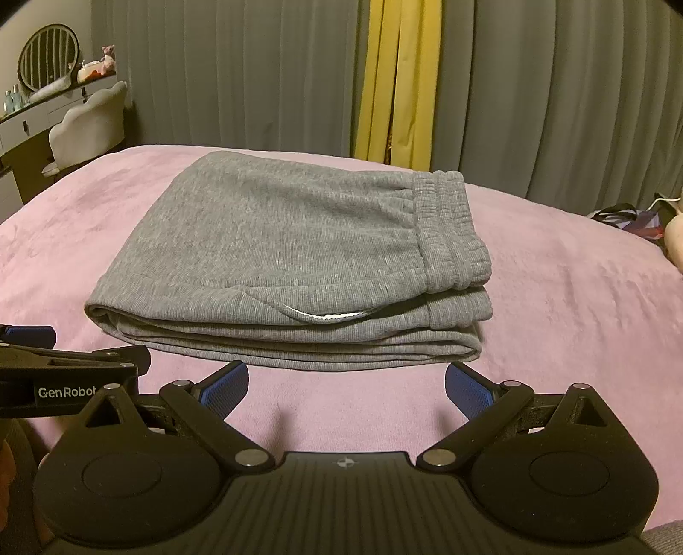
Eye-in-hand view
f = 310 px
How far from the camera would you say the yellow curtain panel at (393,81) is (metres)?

0.942 metres.

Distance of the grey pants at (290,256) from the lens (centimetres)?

21.0 centimetres.

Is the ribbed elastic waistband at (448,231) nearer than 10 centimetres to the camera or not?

No.

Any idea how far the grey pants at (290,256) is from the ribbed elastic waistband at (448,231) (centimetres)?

11.1 centimetres.

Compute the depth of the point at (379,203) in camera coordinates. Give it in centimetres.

24.4 centimetres.

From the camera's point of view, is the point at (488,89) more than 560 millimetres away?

Yes.

